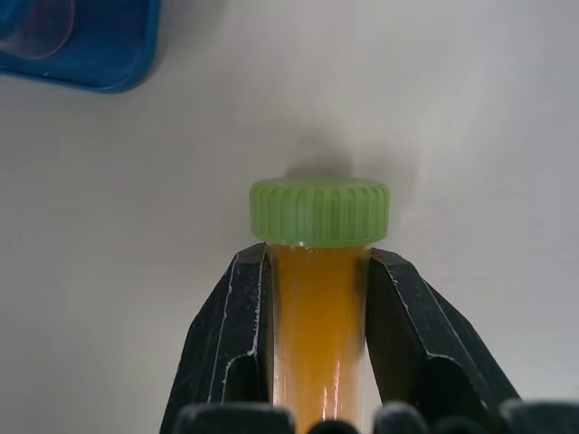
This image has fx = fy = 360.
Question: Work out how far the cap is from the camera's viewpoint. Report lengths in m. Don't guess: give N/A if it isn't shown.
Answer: 0.075

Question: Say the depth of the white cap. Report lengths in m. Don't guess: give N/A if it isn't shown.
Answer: N/A

